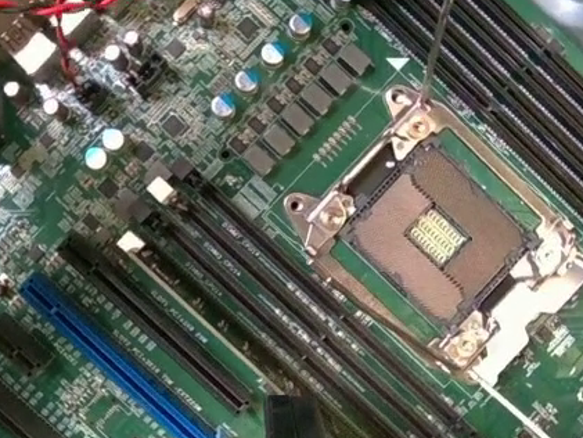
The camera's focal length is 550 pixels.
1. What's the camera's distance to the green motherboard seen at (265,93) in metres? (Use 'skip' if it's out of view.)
0.205 metres
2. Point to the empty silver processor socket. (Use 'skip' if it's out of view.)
(438,236)
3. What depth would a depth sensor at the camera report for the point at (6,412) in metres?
0.192 metres
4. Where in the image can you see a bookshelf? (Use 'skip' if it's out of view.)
skip
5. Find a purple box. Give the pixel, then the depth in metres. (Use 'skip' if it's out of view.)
skip
